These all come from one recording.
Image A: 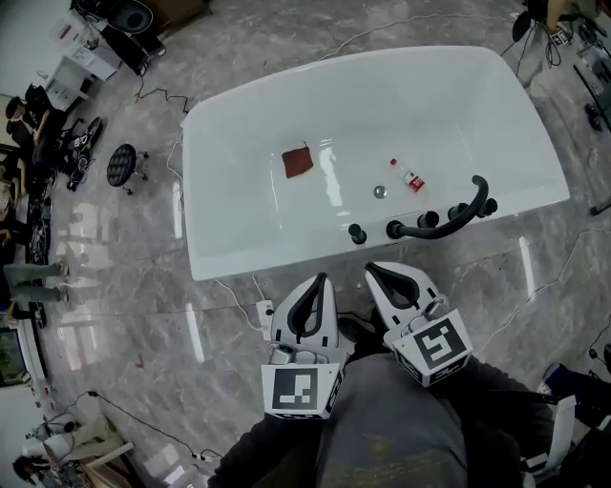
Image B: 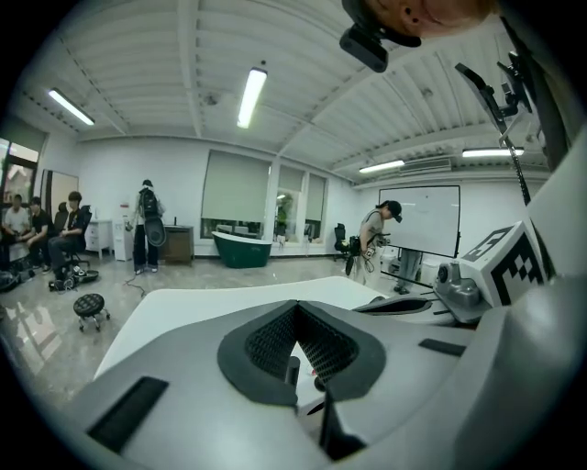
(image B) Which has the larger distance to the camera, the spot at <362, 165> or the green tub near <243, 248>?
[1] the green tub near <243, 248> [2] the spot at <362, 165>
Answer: [2] the spot at <362, 165>
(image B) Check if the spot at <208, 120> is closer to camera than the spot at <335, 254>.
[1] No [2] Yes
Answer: [2] Yes
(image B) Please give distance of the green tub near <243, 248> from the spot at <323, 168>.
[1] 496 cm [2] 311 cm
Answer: [2] 311 cm
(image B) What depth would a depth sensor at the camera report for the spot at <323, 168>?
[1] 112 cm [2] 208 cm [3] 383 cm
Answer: [3] 383 cm
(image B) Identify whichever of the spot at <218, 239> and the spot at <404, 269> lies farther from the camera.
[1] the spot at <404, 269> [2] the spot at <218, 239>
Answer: [2] the spot at <218, 239>
